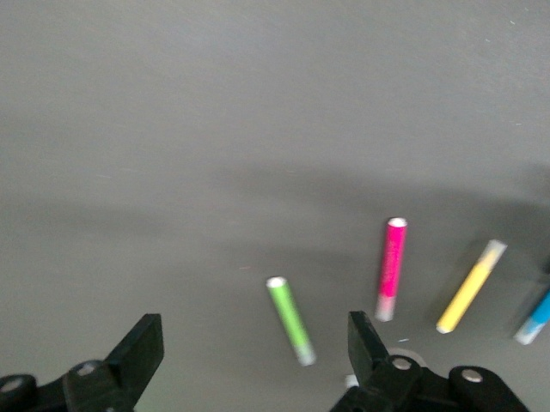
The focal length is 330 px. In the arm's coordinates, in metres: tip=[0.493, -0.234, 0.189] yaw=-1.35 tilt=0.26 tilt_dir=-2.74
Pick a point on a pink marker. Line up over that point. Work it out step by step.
Pink marker: at (396, 232)
Spot straight below the gripper: (258, 204)
Offset right in the picture ≈ 0.149 m
Offset up in the picture ≈ -0.034 m
Picture right, in the arm's axes = (cos(yaw), sin(yaw)) = (cos(-1.35), sin(-1.35)) = (0.219, -0.976)
Picture up, in the arm's axes = (-sin(yaw), cos(yaw)) = (0.976, 0.219)
Move = offset right * picture right + offset up * picture up = 0.149 * (0.219, -0.976) + (-0.034) * (0.976, 0.219) = (-0.001, -0.153) m
Target = tip + move = (0.493, -0.234) + (-0.001, -0.153) = (0.492, -0.387) m
Length of the move = sqrt((-0.001)^2 + (-0.153)^2) = 0.153 m
Lined up to begin with (within 0.02 m)? 0.153 >= 0.02, so no
